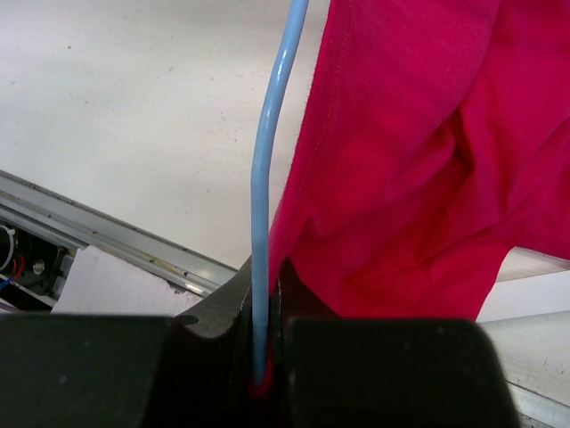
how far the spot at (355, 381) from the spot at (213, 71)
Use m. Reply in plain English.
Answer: As the crow flies, the spot at (355, 381) to the spot at (213, 71) is 0.447 m.
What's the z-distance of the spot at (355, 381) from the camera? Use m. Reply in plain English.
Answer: The estimated depth of the spot at (355, 381) from the camera is 0.030 m.
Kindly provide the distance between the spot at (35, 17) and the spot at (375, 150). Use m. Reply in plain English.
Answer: The Euclidean distance from the spot at (35, 17) to the spot at (375, 150) measures 0.607 m.
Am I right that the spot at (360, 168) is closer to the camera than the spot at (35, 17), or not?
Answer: Yes.
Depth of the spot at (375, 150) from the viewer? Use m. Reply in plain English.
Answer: Along the camera's viewing axis, the spot at (375, 150) is 0.273 m out.
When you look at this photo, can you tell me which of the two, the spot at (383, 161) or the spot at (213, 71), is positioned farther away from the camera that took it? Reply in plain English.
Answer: In this photo, of the spot at (383, 161) and the spot at (213, 71), the more distant one is the spot at (213, 71).
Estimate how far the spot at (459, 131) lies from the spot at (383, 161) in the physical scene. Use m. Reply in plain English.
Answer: Between the spot at (383, 161) and the spot at (459, 131), the distance is 0.074 m.
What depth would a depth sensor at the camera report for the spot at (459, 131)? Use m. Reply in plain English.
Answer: Looking through the camera, the spot at (459, 131) is about 0.287 m away.
